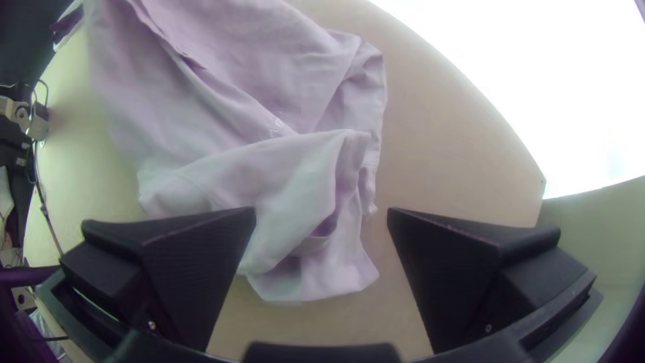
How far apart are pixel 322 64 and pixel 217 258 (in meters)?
0.231

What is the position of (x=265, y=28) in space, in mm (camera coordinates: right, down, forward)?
(-71, -154, 248)

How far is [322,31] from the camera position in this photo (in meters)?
0.263

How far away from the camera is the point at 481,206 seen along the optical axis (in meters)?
0.289

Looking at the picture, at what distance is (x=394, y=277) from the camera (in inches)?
9.87

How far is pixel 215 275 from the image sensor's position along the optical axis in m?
0.070

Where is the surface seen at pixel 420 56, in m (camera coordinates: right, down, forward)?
(0.163, -0.165, 0.340)

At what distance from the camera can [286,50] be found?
0.826 feet

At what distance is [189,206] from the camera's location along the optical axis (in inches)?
6.26

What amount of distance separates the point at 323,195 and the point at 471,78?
37.0 centimetres

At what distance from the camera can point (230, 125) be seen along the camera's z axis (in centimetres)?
21.2

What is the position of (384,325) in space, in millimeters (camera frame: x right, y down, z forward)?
(80, 223, 233)

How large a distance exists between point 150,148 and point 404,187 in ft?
0.987

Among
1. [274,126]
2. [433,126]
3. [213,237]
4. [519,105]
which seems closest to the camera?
[213,237]

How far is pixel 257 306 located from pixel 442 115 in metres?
0.365

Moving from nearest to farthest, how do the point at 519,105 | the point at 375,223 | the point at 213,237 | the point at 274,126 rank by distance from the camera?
1. the point at 213,237
2. the point at 274,126
3. the point at 375,223
4. the point at 519,105

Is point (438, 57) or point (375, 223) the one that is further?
point (438, 57)

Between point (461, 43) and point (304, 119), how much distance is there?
0.383 metres

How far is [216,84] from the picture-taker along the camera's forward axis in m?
0.220

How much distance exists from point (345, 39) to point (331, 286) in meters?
0.289

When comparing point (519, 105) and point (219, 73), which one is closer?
point (219, 73)

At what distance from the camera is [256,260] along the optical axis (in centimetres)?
15.7
